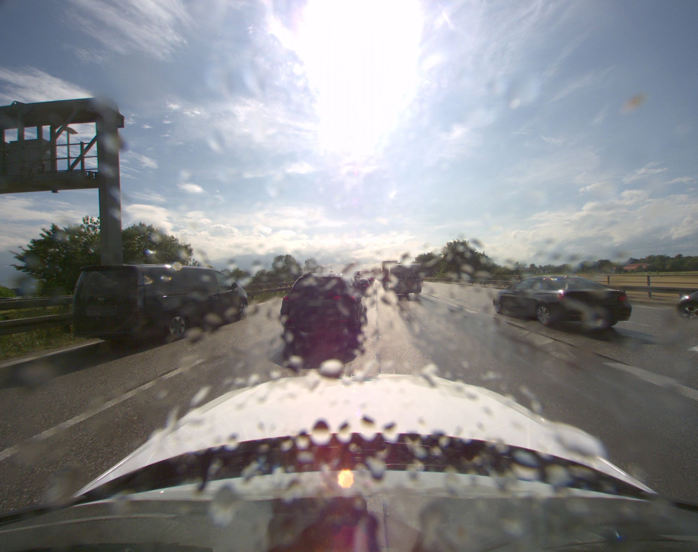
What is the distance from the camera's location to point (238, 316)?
31.8 ft

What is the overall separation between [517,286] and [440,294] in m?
11.2

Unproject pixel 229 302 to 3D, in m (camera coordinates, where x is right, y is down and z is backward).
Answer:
(-4.34, 0.94, -9.11)

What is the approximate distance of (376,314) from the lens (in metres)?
10.4

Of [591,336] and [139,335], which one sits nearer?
[139,335]

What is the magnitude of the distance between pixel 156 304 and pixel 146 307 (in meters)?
0.20

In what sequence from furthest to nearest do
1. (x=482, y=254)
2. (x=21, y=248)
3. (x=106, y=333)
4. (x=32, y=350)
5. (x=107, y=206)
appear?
(x=482, y=254) → (x=21, y=248) → (x=107, y=206) → (x=32, y=350) → (x=106, y=333)

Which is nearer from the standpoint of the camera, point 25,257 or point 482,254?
point 25,257

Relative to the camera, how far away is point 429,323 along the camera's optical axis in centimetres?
830

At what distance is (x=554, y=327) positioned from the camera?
711 centimetres

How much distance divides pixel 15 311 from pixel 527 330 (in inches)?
524

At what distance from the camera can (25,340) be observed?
6.36 m

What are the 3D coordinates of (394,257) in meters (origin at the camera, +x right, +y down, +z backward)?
(6.75, -2.86, -43.76)

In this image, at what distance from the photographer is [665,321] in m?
7.61

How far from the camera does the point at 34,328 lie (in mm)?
6117

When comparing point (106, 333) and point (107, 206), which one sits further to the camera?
point (107, 206)

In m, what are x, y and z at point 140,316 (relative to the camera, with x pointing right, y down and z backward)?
(-4.69, 0.92, -5.74)

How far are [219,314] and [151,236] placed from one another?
122ft

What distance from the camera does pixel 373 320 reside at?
892 centimetres

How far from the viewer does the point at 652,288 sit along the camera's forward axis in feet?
41.6

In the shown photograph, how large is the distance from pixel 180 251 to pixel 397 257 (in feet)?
109

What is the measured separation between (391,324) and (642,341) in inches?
221

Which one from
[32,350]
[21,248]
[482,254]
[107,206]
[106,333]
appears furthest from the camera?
[482,254]
